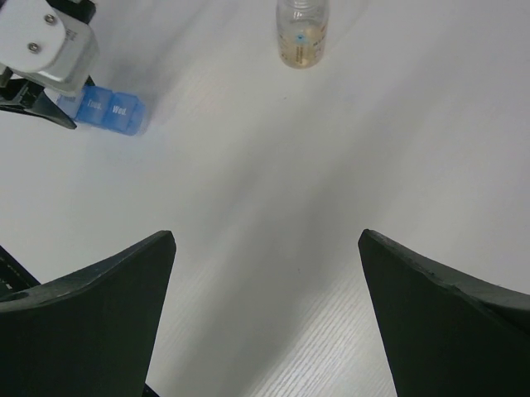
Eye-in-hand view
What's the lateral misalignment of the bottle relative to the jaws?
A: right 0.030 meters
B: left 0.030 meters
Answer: A
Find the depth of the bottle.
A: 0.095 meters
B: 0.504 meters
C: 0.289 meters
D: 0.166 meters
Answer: C
